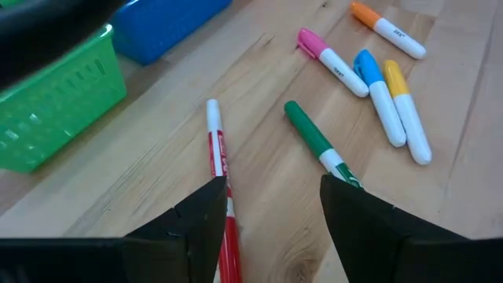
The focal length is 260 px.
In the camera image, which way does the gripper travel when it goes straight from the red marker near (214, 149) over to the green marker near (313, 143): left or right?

right

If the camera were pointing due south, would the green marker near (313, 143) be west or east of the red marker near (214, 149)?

west

